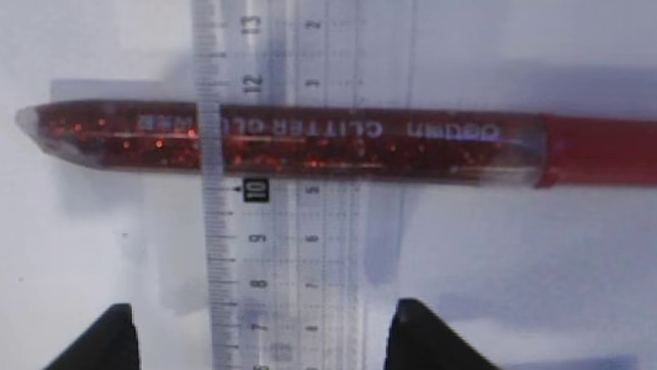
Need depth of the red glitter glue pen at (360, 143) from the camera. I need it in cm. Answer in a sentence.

From the lens, the red glitter glue pen at (360, 143) is about 11.5 centimetres away.

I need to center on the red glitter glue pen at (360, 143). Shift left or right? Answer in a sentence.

With the gripper as reference, the red glitter glue pen at (360, 143) sits to the right.

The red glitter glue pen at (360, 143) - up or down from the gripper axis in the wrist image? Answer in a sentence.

Pointing the TCP at the red glitter glue pen at (360, 143) means moving it in the image up.

